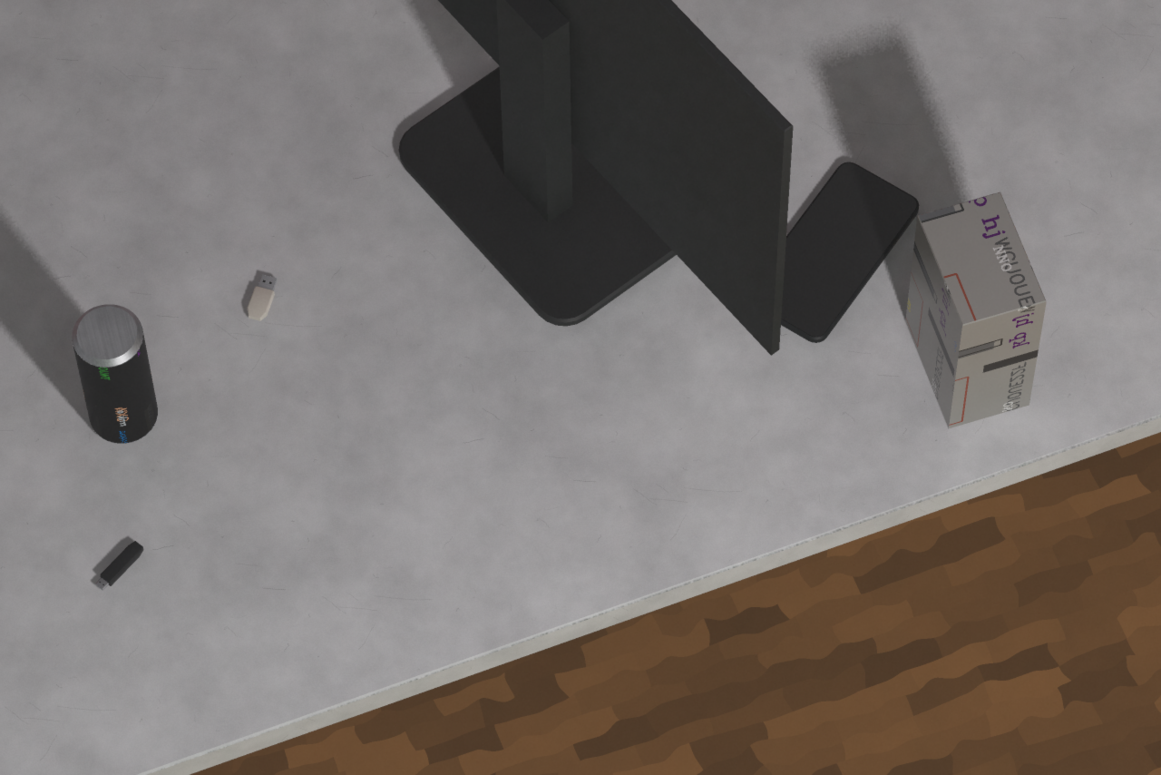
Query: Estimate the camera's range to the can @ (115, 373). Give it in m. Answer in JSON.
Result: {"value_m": 3.49}
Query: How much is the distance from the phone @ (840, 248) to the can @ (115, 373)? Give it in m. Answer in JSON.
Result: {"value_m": 0.58}
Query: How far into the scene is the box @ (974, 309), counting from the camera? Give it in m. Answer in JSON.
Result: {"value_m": 3.45}
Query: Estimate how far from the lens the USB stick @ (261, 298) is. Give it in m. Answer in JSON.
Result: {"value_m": 3.64}
